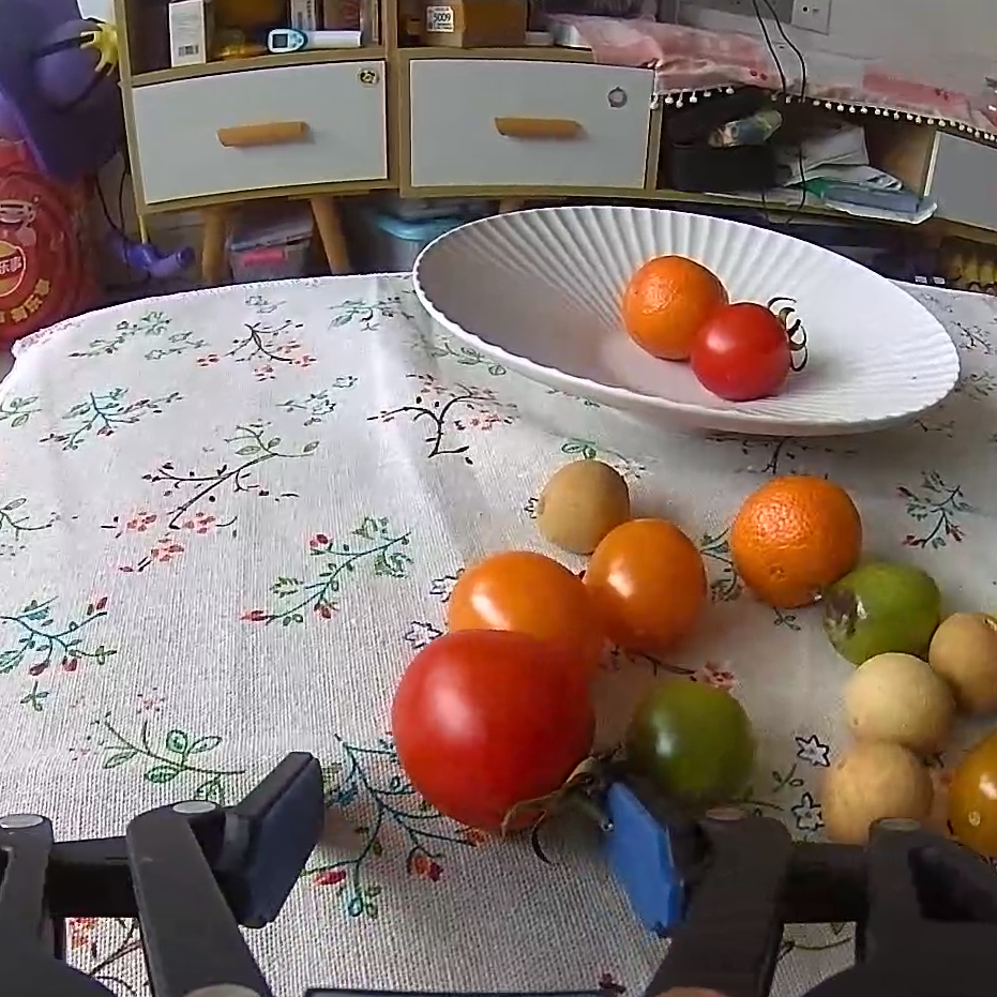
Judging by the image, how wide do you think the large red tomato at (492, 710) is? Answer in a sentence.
My estimate is 1.5 in.
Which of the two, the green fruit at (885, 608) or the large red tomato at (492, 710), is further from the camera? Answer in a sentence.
The green fruit is more distant.
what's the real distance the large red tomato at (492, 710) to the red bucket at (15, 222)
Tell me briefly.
~48.3 in
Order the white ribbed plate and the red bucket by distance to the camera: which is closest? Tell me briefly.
the white ribbed plate
